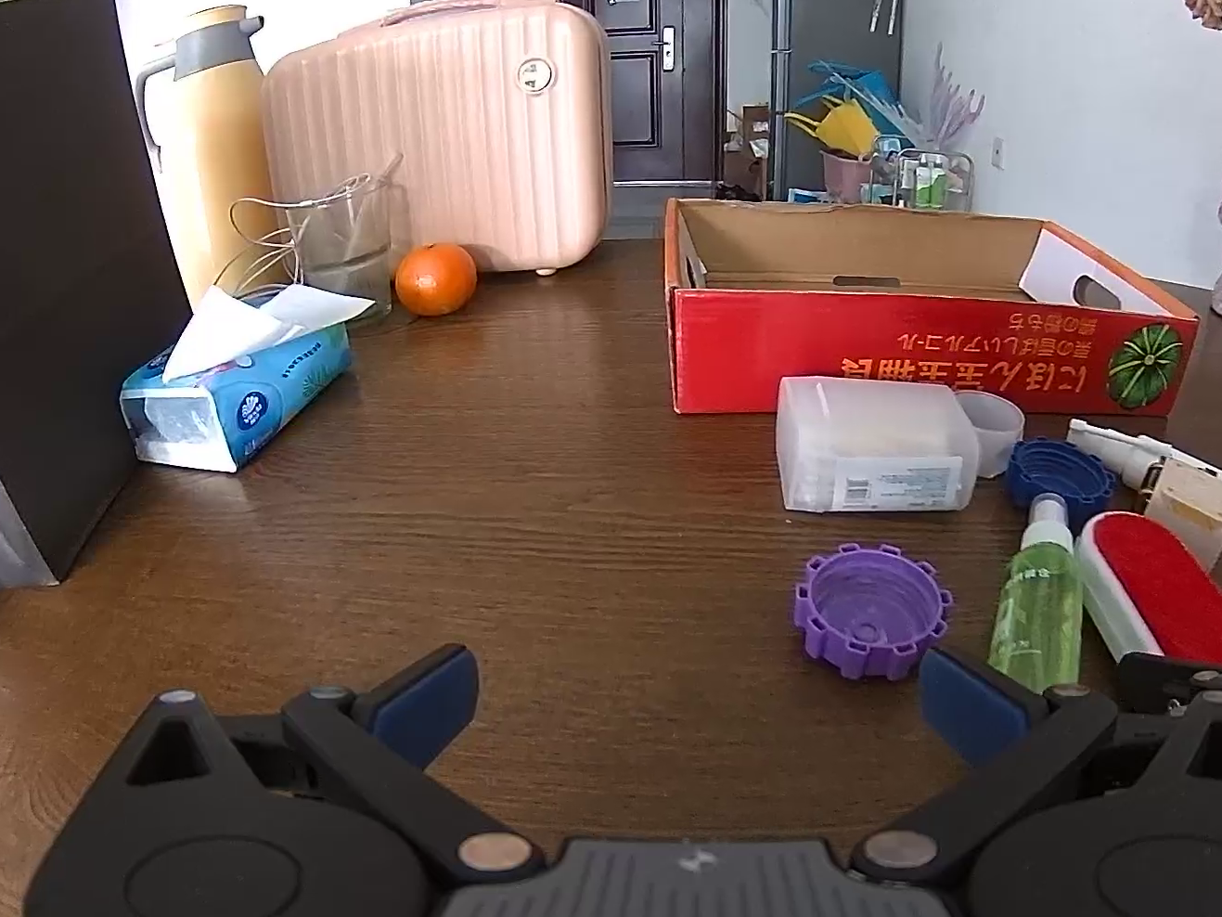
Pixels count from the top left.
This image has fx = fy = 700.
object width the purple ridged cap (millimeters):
53
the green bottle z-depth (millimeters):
206
